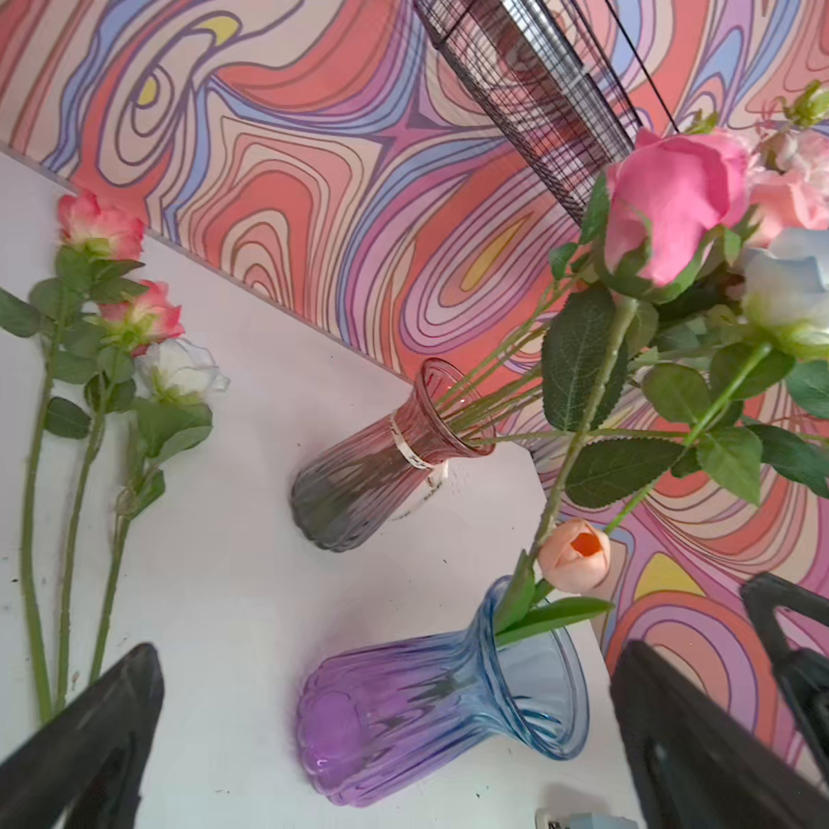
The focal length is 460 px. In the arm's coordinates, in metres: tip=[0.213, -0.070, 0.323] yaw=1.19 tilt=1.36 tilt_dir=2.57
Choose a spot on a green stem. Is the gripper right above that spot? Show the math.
Green stem: at (764, 349)
Spot straight below the gripper: below the image
Offset right in the image ≈ 0.210 m
Offset up in the image ≈ 0.186 m
Image right, in the arm's axes = (cos(yaw), sin(yaw)) = (cos(1.19), sin(1.19)) = (0.372, 0.928)
Image up, in the arm's axes = (-sin(yaw), cos(yaw)) = (-0.928, 0.372)
Move = offset right × image right + offset up × image up = 0.210 × (0.372, 0.928) + 0.186 × (-0.928, 0.372) = (-0.094, 0.264) m
Goal = tip + move = (0.213, -0.070) + (-0.094, 0.264) = (0.119, 0.194) m
Length of the move = √((-0.094)² + 0.264²) = 0.280 m
Lined up (within 0.02 m)? 0.280 ≥ 0.02, so no
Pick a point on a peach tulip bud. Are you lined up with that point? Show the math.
Peach tulip bud: at (575, 550)
Spot straight below the gripper: below the image
Offset right in the image ≈ 0.138 m
Offset up in the image ≈ 0.088 m
Image right, in the arm's axes = (cos(yaw), sin(yaw)) = (cos(1.19), sin(1.19)) = (0.372, 0.928)
Image up, in the arm's axes = (-sin(yaw), cos(yaw)) = (-0.928, 0.372)
Move = offset right × image right + offset up × image up = 0.138 × (0.372, 0.928) + 0.088 × (-0.928, 0.372) = (-0.030, 0.161) m
Goal = tip + move = (0.213, -0.070) + (-0.030, 0.161) = (0.183, 0.091) m
Length of the move = √((-0.030)² + 0.161²) = 0.164 m
Lined up (within 0.02 m)? 0.164 ≥ 0.02, so no
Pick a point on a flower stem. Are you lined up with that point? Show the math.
Flower stem: at (101, 410)
Spot straight below the gripper: below the image
Offset right in the image ≈ -0.067 m
Offset up in the image ≈ 0.264 m
Image right, in the arm's axes = (cos(yaw), sin(yaw)) = (cos(1.19), sin(1.19)) = (0.372, 0.928)
Image up, in the arm's axes = (-sin(yaw), cos(yaw)) = (-0.928, 0.372)
Move = offset right × image right + offset up × image up = -0.067 × (0.372, 0.928) + 0.264 × (-0.928, 0.372) = (-0.270, 0.036) m
Goal = tip + move = (0.213, -0.070) + (-0.270, 0.036) = (-0.057, -0.034) m
Length of the move = √((-0.270)² + 0.036²) = 0.272 m
Lined up (within 0.02 m)? 0.272 ≥ 0.02, so no
